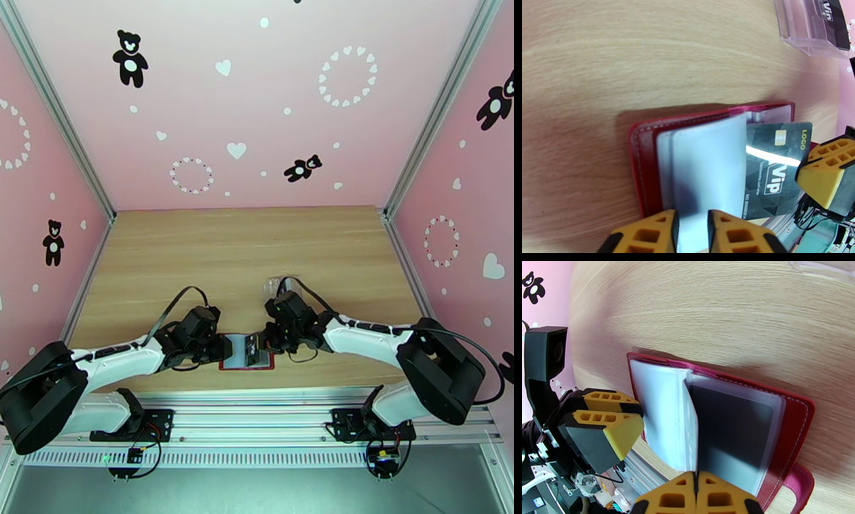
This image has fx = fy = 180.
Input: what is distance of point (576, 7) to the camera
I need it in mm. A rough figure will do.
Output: It's about 47 mm away.
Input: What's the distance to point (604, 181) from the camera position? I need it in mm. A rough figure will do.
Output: About 73 mm from the camera.
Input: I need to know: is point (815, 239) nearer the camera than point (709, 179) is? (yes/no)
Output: No
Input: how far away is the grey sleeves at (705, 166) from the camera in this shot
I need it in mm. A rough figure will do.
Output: About 93 mm from the camera.
